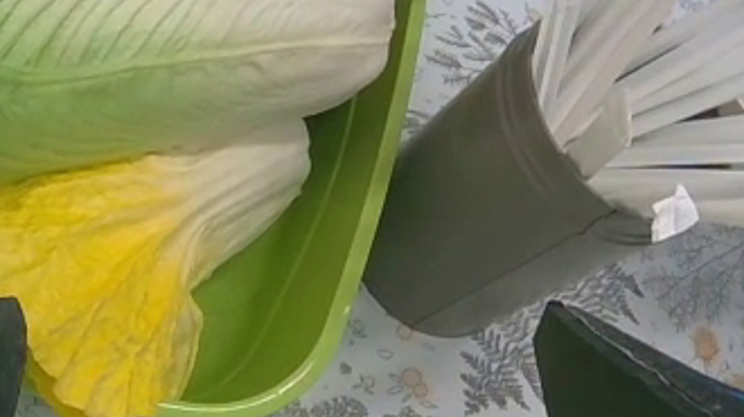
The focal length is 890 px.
The green tray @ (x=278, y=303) sits 10.1 in from the gripper's fingertips.
